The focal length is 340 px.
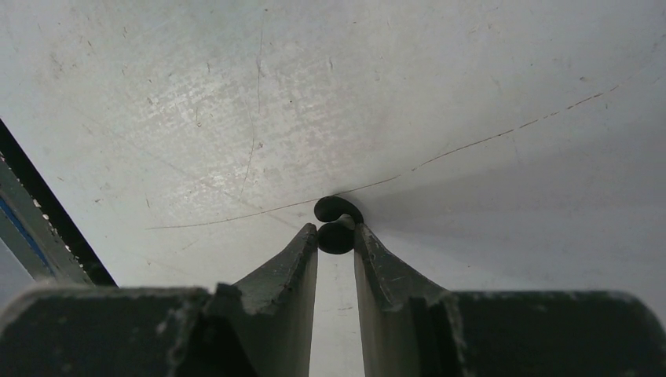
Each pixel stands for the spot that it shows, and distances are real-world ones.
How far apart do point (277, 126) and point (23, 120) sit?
21.8 centimetres

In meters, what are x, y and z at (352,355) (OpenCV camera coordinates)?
(0.010, 0.102, 0.206)

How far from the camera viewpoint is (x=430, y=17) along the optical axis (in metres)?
0.108

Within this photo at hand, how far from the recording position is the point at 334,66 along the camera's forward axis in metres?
0.128

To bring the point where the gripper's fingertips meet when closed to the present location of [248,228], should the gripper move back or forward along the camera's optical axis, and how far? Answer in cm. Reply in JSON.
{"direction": "forward", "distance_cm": 4.2}

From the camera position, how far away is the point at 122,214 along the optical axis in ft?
0.794

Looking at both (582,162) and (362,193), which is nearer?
(582,162)

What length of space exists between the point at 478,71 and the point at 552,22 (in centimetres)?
2.3

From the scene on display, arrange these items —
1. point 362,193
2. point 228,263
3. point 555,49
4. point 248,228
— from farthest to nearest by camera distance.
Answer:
point 228,263 → point 248,228 → point 362,193 → point 555,49

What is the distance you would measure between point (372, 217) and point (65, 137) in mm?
219

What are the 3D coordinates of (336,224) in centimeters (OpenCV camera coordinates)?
(0.0, 1.6, 15.0)

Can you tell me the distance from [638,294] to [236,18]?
0.605 ft

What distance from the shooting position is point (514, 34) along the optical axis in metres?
0.101

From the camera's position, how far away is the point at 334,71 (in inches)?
5.08

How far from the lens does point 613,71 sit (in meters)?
0.095

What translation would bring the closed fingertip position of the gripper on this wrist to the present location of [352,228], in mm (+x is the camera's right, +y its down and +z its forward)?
(8, -1, 1)

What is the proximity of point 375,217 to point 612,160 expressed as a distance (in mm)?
87

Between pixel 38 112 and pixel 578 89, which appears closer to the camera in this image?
pixel 578 89

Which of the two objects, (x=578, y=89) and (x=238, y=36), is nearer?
(x=578, y=89)

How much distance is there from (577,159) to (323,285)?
0.132 meters

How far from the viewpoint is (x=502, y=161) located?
0.390 ft

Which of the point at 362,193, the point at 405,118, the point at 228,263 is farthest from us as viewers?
the point at 228,263

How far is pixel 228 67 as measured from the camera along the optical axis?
148 mm

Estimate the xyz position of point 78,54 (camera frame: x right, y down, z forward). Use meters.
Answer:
(-0.142, -0.074, 0.184)

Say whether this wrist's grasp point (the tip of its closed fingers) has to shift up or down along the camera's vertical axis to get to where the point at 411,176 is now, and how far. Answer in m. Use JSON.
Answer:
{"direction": "up", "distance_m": 0.023}

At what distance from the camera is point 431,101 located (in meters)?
0.119

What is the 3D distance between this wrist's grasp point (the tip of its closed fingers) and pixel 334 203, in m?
0.012
